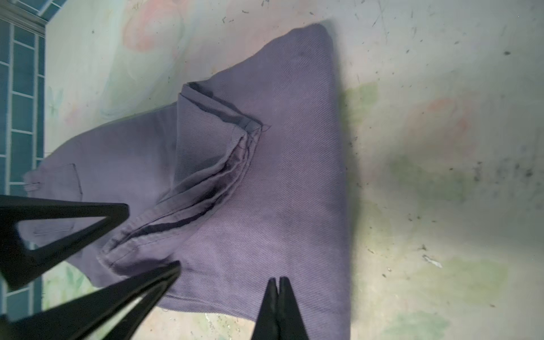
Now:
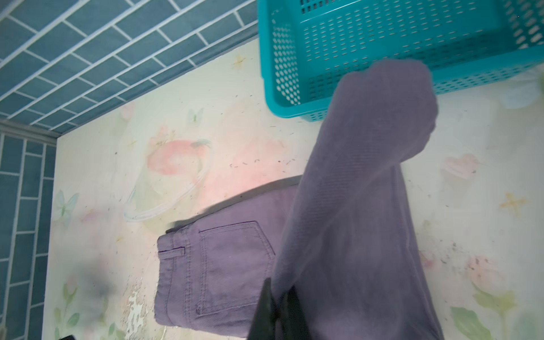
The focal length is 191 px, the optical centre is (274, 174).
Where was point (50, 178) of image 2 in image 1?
[42, 76]
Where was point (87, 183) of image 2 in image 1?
[70, 75]
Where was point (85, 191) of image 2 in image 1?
[68, 86]
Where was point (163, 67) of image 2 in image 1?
out of view
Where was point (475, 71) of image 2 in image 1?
out of view
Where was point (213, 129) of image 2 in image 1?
out of view
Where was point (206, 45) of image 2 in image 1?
out of view
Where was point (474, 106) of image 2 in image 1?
out of view
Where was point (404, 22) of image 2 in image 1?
out of view
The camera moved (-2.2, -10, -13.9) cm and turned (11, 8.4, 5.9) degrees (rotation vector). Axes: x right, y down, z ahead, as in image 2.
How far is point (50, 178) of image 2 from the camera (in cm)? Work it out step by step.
In image 1: (42, 76)
Lens distortion: small
With the camera's turn undone = (42, 76) rotated by (-11, -8.4, -5.9) degrees = (-29, 131)
Shift in x = -29 - 50 = -79 px
Pixels from centre = -29 - 274 = -303 px
Depth = (focal length · move right - pixels from centre · move ahead) / shift = (191 · (-2.2) - (-303) · (-13.9)) / (-79) = (-420.2 - 4211.7) / (-79) = -4631.9 / (-79) = 58.6 cm
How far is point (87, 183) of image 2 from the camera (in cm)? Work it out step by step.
In image 1: (70, 75)
Lens distortion: small, but non-square pixels can throw off triangulation
Depth ≈ 52.2 cm
